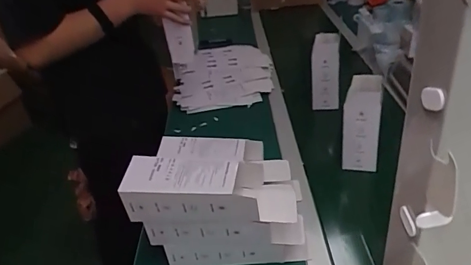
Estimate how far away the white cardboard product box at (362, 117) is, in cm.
87.7
